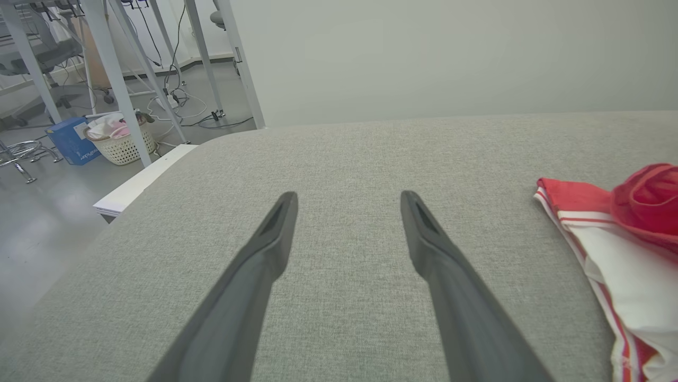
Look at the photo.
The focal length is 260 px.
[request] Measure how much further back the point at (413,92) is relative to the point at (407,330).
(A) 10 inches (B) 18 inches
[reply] (B)
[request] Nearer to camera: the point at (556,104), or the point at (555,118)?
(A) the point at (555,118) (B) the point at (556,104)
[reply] (A)
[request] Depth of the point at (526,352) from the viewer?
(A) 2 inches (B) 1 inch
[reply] (A)
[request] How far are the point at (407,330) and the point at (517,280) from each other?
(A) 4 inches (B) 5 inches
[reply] (A)
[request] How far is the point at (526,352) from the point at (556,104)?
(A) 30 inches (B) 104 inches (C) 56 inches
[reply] (A)
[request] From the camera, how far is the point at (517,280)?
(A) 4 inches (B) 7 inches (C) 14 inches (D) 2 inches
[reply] (B)
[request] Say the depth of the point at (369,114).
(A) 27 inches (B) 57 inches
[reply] (A)
